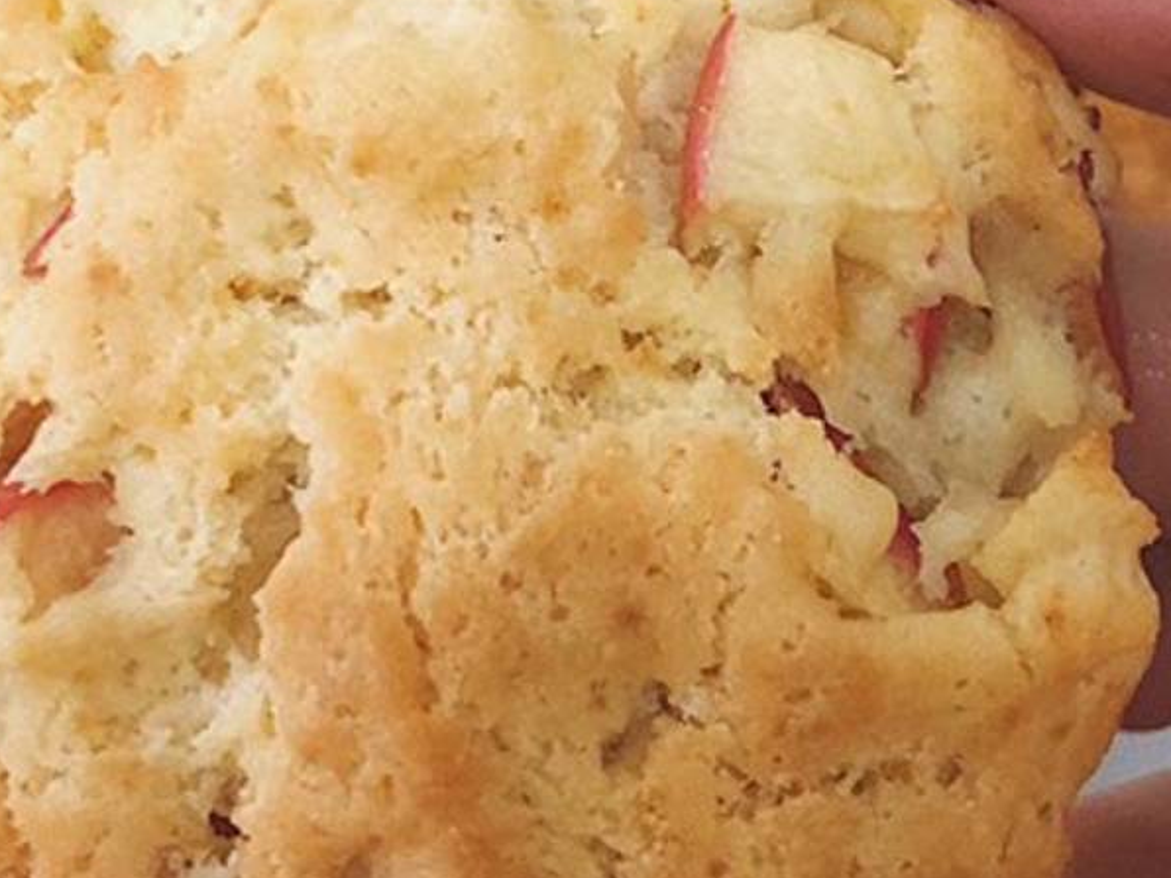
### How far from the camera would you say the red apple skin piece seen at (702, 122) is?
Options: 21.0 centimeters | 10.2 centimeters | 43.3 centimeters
21.0 centimeters

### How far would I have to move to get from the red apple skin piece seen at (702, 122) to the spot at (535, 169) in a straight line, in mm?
10 millimeters.

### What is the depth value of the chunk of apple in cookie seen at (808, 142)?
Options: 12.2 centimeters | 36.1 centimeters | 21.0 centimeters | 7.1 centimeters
21.0 centimeters

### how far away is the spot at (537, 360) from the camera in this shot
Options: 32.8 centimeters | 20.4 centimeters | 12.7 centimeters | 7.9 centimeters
20.4 centimeters

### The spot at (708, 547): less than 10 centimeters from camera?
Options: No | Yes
No

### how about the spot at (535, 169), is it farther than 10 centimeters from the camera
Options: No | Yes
Yes

